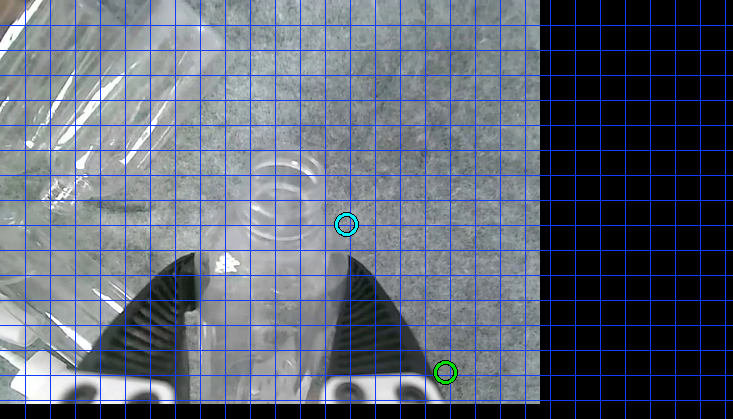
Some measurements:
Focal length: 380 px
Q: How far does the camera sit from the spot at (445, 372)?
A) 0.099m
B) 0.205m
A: B)
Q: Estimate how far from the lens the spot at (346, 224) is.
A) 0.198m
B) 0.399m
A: A)
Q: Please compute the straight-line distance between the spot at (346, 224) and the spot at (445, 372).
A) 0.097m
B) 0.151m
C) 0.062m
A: A)
